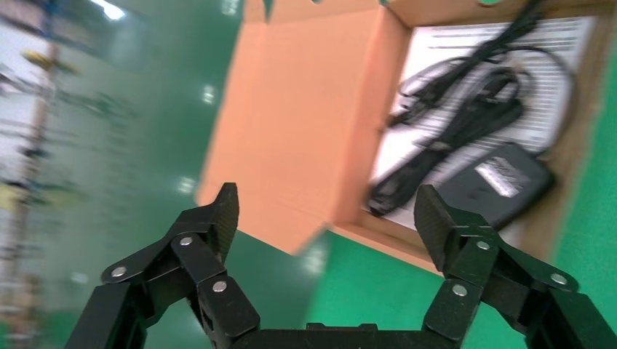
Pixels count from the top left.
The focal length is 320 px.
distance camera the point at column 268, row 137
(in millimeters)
Around 385 millimeters.
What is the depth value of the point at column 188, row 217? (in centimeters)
Around 12.8 centimeters.
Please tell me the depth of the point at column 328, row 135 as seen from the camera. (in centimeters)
Around 32.4 centimeters.
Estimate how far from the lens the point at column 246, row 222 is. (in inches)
Around 15.5 inches.
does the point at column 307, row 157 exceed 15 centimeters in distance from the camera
Yes.
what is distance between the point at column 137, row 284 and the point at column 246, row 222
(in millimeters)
Around 300 millimeters.
